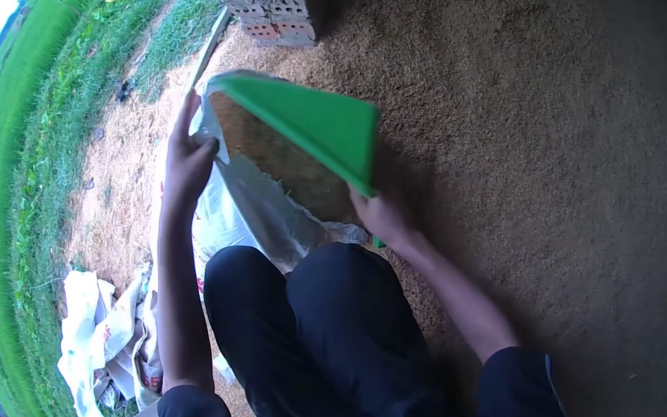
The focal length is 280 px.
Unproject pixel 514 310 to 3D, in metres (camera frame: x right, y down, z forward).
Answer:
(0.463, 0.261, 0.559)

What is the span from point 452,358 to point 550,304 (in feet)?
1.009

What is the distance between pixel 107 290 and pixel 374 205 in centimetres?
142.2

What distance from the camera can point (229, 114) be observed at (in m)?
0.442

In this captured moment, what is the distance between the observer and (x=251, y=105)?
0.303m

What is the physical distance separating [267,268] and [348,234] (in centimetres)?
24.5

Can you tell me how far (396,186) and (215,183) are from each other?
40.5 centimetres

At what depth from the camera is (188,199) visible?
0.301 meters

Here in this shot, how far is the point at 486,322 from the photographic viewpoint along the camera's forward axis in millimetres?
350

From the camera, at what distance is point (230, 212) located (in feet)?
1.550

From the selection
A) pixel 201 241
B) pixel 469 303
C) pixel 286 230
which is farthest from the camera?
pixel 201 241

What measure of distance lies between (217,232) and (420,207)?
470 millimetres

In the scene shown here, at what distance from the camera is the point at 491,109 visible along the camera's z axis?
1.905 ft

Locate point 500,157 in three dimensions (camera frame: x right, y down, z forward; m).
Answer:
(0.429, -0.132, 0.607)

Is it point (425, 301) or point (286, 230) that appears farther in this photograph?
point (425, 301)

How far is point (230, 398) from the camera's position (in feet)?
2.093

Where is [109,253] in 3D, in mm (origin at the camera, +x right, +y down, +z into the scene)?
(-1232, 243, 1123)

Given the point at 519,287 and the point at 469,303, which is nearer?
the point at 469,303

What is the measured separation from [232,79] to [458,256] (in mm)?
610

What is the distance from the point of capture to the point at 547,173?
1.826 feet

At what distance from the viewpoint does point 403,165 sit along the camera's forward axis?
644 millimetres

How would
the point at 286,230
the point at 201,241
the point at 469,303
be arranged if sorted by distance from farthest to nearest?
the point at 201,241 → the point at 286,230 → the point at 469,303

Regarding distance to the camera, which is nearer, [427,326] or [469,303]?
[469,303]
